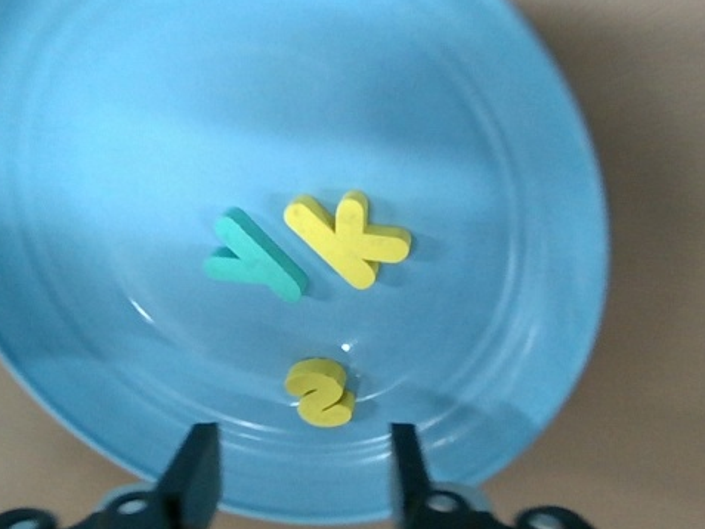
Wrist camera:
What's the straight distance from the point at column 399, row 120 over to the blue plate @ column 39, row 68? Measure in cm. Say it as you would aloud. Ten centimetres
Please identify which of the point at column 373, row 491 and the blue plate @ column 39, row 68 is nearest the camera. The blue plate @ column 39, row 68
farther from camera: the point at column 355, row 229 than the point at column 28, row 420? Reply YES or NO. NO
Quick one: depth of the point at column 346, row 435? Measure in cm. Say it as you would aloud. Twenty centimetres
